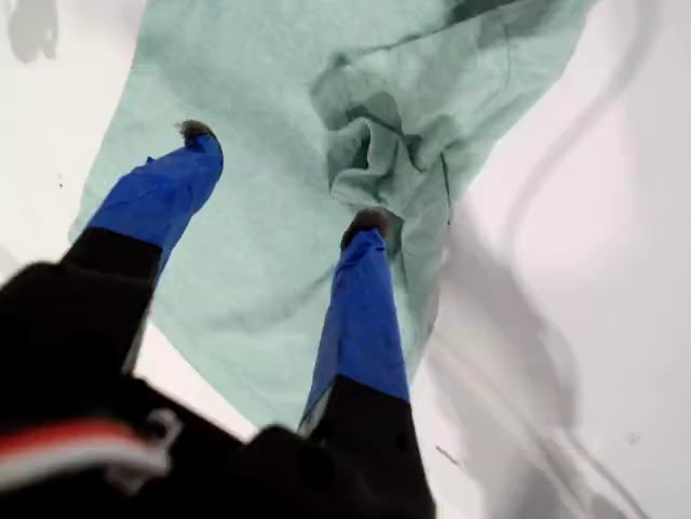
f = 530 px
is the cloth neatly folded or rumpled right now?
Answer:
rumpled, partly bunched up
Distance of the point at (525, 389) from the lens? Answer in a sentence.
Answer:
The point at (525, 389) sits 284 mm from the camera.
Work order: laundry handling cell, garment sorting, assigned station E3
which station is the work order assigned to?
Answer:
station E3
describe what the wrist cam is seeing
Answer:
Two dark gripper fingers wrapped in blue tape reach in from the lower left over a pale green piece of fabric. The fabric lies on a white surface, partly flat and partly bunched up. Soft shadows fall across the surface on the right.
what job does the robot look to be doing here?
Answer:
It seems to be handling a piece of fabric, possibly to flatten or fold it.
